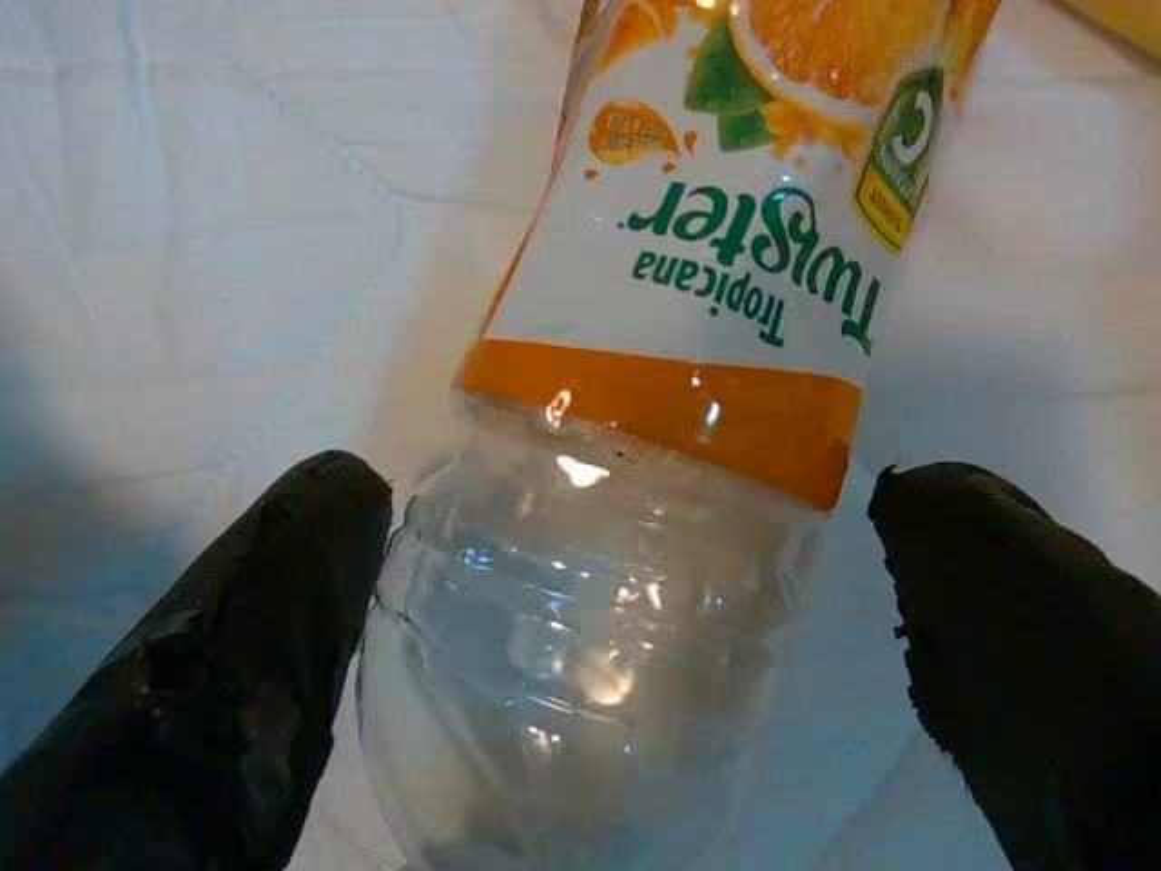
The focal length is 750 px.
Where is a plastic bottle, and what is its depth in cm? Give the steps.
Pixel: (574, 666)
Endpoints: (464, 365), (843, 473)
Span in pixels = sqrt((843 - 464)^2 + (473 - 365)^2) = 394 px
Physical span: about 5.0 cm
Depth = focal length * physical span / span in pixels = 750 * 5.0 / 394 = 9.5 cm
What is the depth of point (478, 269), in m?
0.134
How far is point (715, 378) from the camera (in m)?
0.086
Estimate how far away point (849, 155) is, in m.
0.093
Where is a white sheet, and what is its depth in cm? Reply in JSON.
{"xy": [267, 198], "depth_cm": 14.0}
